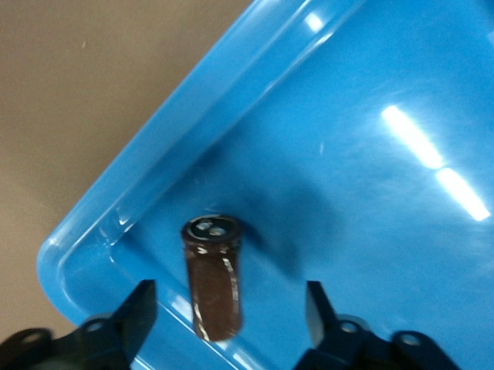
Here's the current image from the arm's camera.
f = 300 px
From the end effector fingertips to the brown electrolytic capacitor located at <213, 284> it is 26 mm.
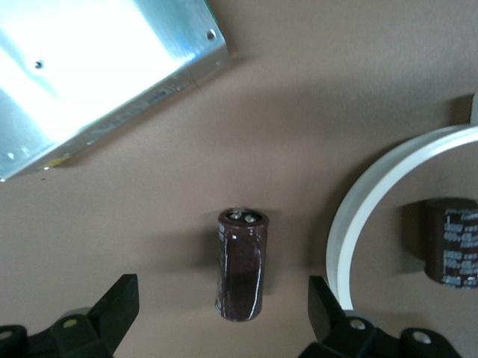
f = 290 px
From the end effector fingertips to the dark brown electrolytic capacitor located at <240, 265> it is 18 mm.
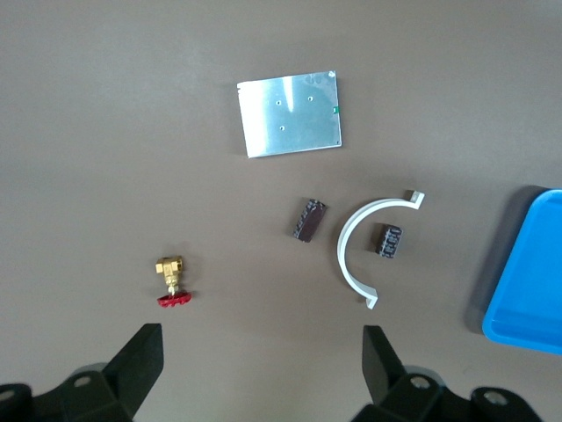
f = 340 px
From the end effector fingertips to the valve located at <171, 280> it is 405 mm.
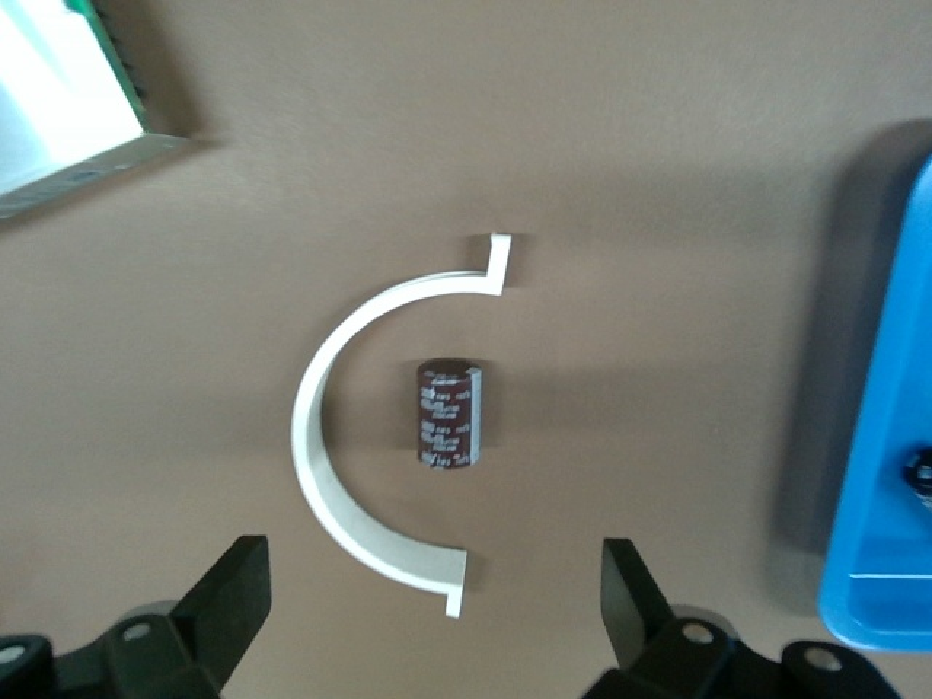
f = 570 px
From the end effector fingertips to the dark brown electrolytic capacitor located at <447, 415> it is 99 mm.
